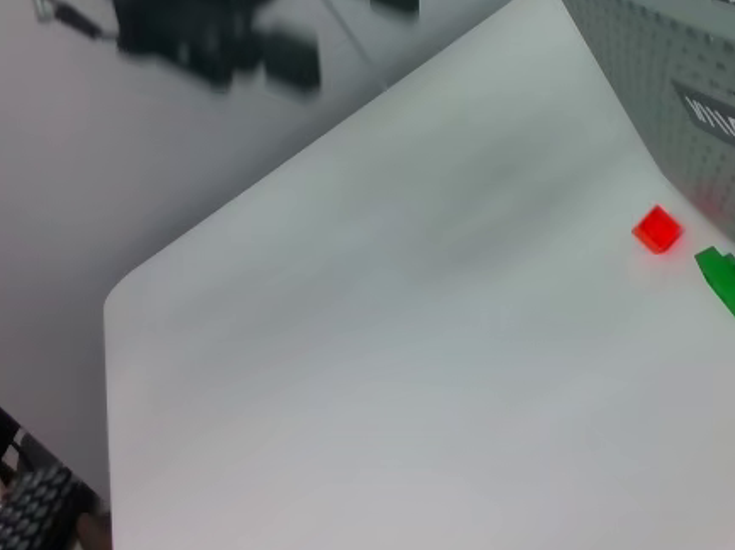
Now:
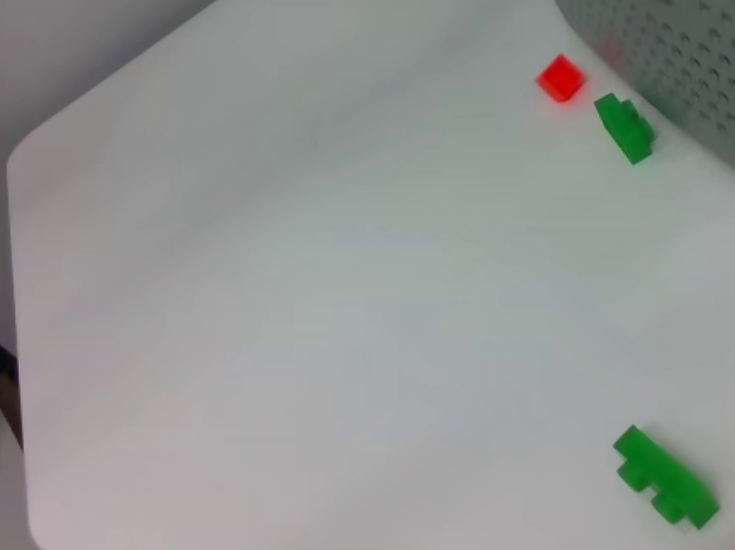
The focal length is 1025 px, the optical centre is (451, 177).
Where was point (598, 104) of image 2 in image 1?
[699, 257]
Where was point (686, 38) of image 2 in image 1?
out of view
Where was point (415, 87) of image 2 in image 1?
[507, 234]
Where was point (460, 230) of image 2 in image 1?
[560, 384]
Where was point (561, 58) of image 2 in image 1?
[657, 209]
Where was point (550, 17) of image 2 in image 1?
[643, 166]
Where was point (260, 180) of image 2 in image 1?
[353, 326]
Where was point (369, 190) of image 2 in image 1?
[463, 340]
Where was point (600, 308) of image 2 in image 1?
[711, 474]
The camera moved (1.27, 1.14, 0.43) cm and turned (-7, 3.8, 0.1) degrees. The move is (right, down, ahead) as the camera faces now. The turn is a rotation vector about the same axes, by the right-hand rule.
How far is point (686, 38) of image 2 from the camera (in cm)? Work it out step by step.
Match in image 1: out of view, so can't triangulate
Depth ≈ 33.0 cm
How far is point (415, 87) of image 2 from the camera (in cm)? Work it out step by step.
Match in image 1: (507, 234)
Lens distortion: small
Corrected for the turn = (507, 234) rotated by (7, -3.8, -0.1) degrees = (439, 109)
Shift in x = 439 - 415 = 24 px
Pixels from centre = 439 - 451 = -12 px
Depth = (focal length × move right - pixels from centre × move ahead) / shift = (1025 × 1.27 - (-12) × 0.43) / 24 = (1301.75 - (-5.16)) / 24 = 1306.91 / 24 = 54.5 cm
